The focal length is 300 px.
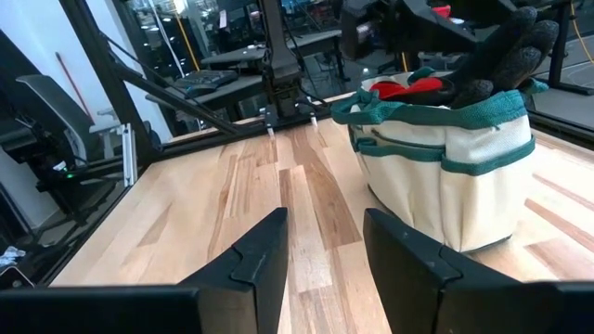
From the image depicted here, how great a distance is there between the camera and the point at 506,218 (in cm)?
25.8

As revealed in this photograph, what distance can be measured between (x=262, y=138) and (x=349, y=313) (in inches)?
20.07

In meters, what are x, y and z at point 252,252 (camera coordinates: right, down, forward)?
(-0.011, 0.020, 0.071)

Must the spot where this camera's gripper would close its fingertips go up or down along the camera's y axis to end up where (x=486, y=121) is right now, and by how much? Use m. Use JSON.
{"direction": "up", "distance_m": 0.051}

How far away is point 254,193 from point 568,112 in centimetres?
265.1

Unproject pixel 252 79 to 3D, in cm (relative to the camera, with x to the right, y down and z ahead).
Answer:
(-18.5, -34.4, 116.1)

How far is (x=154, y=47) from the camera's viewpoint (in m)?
2.760

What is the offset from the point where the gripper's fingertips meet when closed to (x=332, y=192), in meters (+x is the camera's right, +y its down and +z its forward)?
(0.036, 0.017, 0.324)

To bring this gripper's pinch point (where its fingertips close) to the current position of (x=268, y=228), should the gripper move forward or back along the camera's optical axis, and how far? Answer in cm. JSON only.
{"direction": "back", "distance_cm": 2.2}

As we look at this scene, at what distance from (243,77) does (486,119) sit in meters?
1.138

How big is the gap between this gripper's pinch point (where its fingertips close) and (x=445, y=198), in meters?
0.182

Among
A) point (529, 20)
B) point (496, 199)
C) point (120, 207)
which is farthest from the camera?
point (120, 207)

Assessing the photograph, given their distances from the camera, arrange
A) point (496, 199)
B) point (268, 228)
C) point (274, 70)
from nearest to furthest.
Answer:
point (268, 228), point (496, 199), point (274, 70)

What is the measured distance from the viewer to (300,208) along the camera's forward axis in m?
0.415

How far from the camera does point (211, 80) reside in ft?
3.770

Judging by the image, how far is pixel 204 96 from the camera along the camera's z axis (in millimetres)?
1070

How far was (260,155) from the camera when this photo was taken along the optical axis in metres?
0.616

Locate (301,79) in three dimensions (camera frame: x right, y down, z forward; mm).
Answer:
(1, -206, 697)

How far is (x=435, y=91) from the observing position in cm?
23.8

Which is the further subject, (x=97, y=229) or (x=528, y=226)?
(x=97, y=229)

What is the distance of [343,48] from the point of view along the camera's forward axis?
11.07 inches

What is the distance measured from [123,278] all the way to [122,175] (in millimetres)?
376

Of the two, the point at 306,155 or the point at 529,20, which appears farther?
the point at 306,155

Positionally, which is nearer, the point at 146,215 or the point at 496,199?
the point at 496,199

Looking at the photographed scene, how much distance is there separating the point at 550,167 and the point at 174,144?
0.753 metres

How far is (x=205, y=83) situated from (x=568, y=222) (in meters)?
1.091

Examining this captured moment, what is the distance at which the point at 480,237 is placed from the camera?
264mm
